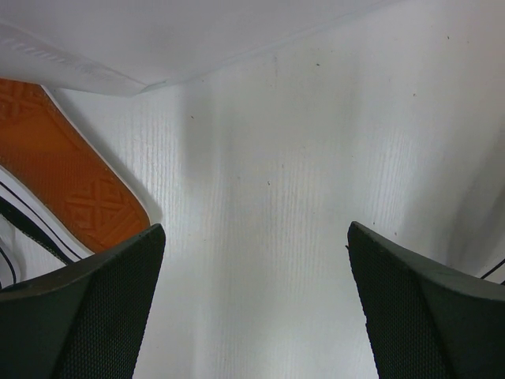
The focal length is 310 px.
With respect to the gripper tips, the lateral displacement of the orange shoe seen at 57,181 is 5 in to the left.
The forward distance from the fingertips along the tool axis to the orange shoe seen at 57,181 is 2 in.
